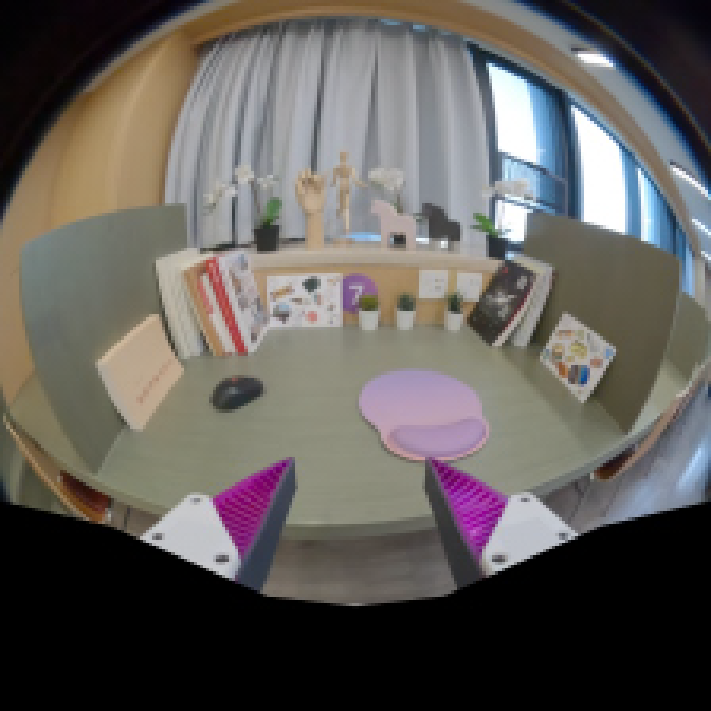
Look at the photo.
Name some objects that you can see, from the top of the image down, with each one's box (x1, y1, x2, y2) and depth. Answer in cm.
1. wooden mannequin figure: [330, 152, 368, 232]; 76.0 cm
2. white orchid plant: [203, 165, 282, 229]; 73.5 cm
3. wooden hand model: [295, 168, 327, 248]; 68.2 cm
4. white orchid plant: [368, 168, 406, 213]; 75.6 cm
5. pink horse figurine: [371, 200, 416, 251]; 76.8 cm
6. black horse figurine: [422, 203, 460, 241]; 77.6 cm
7. book: [219, 251, 270, 352]; 65.8 cm
8. book: [511, 254, 555, 346]; 67.9 cm
9. book: [181, 254, 229, 356]; 57.1 cm
10. book: [206, 257, 248, 356]; 55.4 cm
11. book: [467, 260, 536, 346]; 70.5 cm
12. book: [267, 273, 343, 327]; 76.9 cm
13. small potted plant: [397, 292, 416, 330]; 75.9 cm
14. small potted plant: [444, 292, 463, 330]; 76.3 cm
15. small potted plant: [359, 295, 381, 330]; 74.6 cm
16. book: [540, 314, 616, 403]; 51.6 cm
17. book: [95, 314, 184, 432]; 41.8 cm
18. purple mouse pad: [359, 368, 489, 460]; 46.6 cm
19. black computer mouse: [213, 375, 263, 413]; 46.6 cm

